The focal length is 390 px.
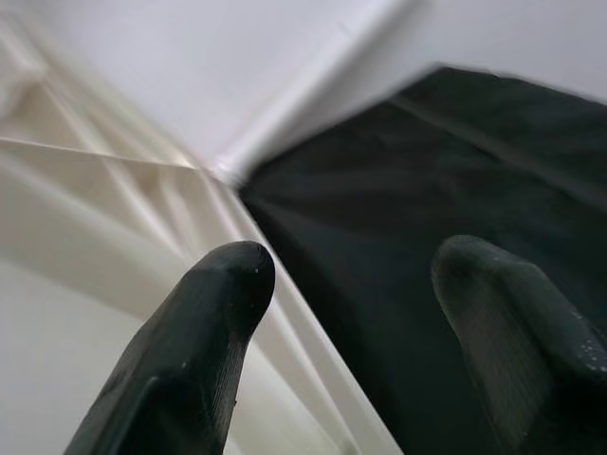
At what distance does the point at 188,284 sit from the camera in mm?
72

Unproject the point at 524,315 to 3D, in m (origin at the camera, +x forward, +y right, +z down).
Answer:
(0.066, 0.037, 0.015)

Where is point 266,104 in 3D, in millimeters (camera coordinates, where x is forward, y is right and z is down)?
(474, -50, -149)

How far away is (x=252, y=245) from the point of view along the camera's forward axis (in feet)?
0.313

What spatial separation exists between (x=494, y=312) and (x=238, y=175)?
1.417ft

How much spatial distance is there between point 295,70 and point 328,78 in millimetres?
43

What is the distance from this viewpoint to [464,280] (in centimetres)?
8.3

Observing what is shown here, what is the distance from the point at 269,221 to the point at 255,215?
0.027m

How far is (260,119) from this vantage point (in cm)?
47.8

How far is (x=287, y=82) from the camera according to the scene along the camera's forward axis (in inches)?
18.40

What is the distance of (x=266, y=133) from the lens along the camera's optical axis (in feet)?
1.578

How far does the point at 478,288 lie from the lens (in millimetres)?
77

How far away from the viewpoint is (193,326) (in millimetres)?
62

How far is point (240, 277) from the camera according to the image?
7.7 centimetres

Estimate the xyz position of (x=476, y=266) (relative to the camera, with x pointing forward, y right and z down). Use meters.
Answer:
(0.077, 0.034, 0.008)
